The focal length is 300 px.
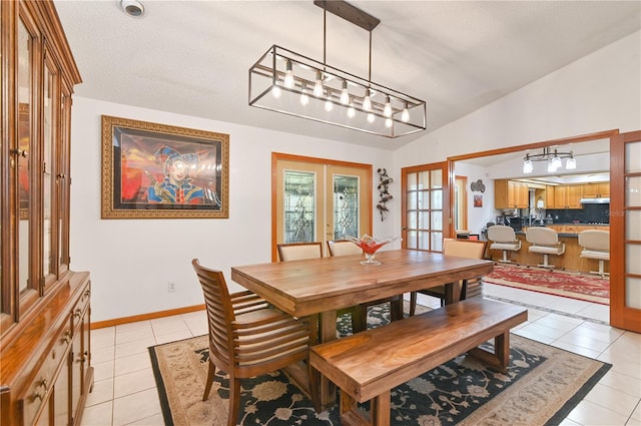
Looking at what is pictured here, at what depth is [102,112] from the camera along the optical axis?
3.08m

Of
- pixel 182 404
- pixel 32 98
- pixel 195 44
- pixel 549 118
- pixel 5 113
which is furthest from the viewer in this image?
pixel 549 118

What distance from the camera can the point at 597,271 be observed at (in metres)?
5.58

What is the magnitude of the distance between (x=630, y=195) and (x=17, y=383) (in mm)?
4570

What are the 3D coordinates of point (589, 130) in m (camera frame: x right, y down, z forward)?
(2.92, -0.89, 3.24)

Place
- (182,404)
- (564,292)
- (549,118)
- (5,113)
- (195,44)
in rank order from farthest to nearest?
1. (564,292)
2. (549,118)
3. (195,44)
4. (182,404)
5. (5,113)

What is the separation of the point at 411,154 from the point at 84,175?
458 cm

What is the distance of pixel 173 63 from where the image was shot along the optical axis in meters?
2.63

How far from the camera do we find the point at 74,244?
296 cm

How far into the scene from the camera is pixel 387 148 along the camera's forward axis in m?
5.38

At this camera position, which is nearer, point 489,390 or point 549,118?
point 489,390

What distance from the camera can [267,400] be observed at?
1931mm

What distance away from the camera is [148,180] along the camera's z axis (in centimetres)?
330

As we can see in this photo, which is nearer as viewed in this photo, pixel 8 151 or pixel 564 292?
pixel 8 151

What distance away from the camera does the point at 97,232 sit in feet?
10.0

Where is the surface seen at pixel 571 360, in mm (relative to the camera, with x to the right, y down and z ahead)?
(2027, 1190, 2412)

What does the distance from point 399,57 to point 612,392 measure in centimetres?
310

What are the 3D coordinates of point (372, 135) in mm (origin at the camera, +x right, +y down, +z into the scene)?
(821, -1228, 4754)

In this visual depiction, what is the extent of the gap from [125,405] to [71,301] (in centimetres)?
89

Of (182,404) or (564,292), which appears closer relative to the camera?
(182,404)

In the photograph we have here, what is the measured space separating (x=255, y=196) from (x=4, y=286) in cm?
304

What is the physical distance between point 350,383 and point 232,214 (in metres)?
2.87

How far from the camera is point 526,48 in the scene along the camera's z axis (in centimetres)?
299
